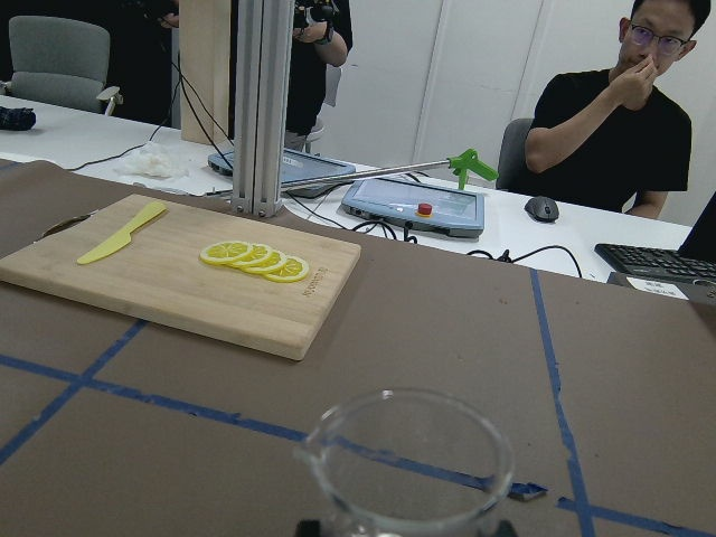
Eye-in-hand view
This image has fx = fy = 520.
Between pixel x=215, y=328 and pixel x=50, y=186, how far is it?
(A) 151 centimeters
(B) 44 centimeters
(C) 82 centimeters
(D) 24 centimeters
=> B
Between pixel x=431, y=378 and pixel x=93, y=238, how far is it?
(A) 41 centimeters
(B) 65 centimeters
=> A
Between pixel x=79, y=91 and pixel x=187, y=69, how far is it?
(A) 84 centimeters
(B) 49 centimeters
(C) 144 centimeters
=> C
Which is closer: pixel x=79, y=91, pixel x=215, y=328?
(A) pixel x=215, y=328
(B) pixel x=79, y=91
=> A
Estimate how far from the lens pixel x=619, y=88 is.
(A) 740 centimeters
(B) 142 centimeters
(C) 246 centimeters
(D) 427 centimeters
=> B
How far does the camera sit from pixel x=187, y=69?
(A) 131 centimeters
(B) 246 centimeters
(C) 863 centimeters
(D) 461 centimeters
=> A
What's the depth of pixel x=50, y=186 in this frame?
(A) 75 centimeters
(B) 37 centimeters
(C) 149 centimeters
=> A
